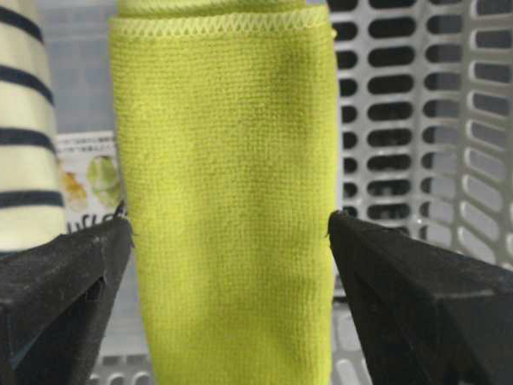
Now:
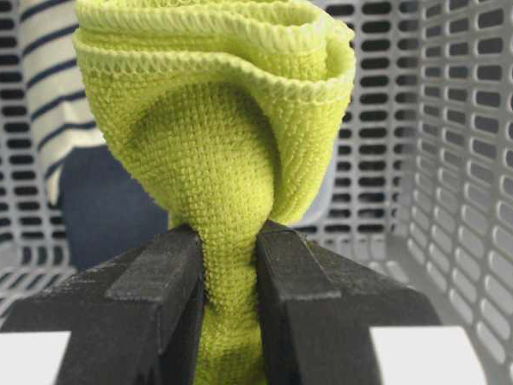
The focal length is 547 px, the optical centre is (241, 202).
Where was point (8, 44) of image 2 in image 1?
out of view
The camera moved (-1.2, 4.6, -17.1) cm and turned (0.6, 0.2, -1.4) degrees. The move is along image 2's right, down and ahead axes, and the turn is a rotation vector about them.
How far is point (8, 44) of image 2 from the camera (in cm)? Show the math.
Match in image 1: out of view, so can't triangulate
Depth: about 31.7 cm
